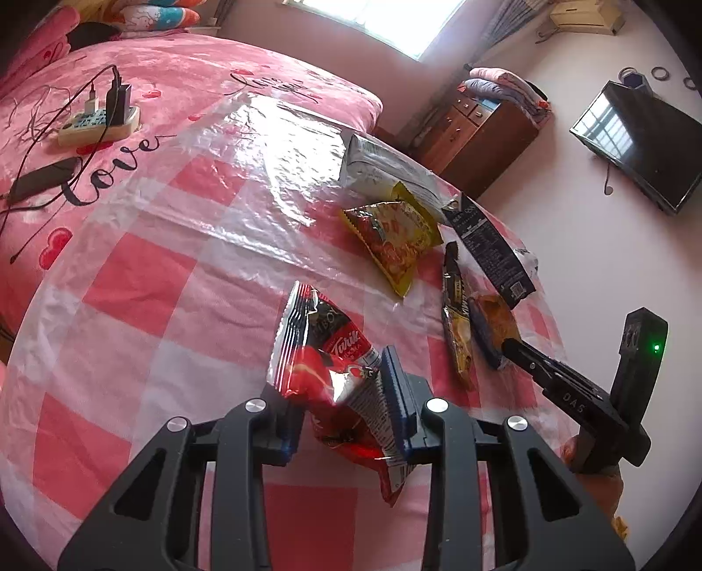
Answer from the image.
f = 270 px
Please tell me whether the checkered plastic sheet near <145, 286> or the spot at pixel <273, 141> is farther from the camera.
the spot at pixel <273, 141>
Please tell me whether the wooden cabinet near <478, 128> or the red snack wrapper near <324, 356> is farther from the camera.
the wooden cabinet
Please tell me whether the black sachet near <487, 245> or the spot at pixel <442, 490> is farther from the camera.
the black sachet near <487, 245>
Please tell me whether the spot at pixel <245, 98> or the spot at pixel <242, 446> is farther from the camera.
the spot at pixel <245, 98>
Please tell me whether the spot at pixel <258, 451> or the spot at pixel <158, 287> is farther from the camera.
the spot at pixel <158, 287>
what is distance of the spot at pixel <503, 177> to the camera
131.2 centimetres
